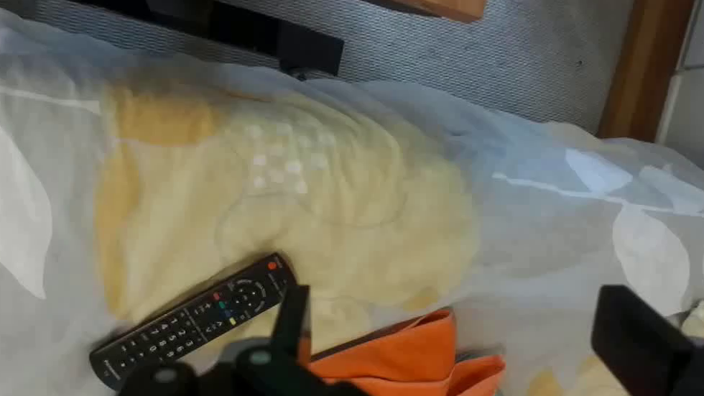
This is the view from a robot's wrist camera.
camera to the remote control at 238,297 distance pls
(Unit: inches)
Approximately 20.9 inches.
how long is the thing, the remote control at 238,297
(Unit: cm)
Approximately 21.4 centimeters.
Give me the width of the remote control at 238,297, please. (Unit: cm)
Approximately 4.9 centimeters.
